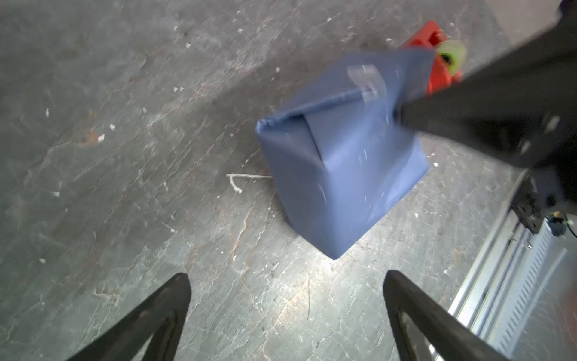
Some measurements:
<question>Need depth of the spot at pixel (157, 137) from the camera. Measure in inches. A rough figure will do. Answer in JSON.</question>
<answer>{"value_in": 9}</answer>
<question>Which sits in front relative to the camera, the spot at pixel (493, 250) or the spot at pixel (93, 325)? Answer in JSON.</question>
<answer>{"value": "spot at pixel (93, 325)"}</answer>
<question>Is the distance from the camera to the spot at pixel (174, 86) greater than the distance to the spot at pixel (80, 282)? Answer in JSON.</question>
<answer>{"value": true}</answer>
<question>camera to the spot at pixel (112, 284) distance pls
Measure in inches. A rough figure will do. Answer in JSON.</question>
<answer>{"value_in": 7}</answer>
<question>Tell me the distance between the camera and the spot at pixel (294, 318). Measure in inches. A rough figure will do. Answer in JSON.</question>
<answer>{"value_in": 9}</answer>
